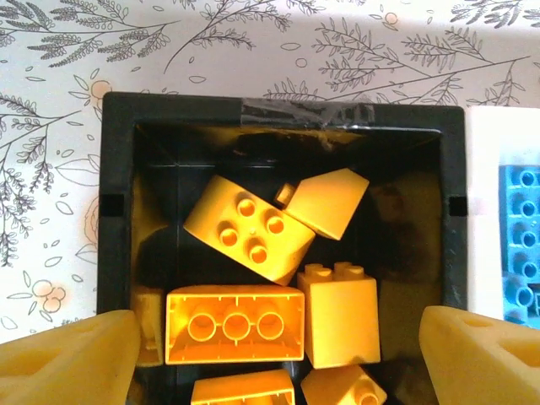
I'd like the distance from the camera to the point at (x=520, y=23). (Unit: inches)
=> 8.1
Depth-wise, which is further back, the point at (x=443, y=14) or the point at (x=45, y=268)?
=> point at (x=443, y=14)
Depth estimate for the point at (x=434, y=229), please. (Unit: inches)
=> 4.5
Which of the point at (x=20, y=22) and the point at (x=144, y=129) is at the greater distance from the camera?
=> point at (x=20, y=22)
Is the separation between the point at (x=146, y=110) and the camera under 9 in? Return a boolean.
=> True
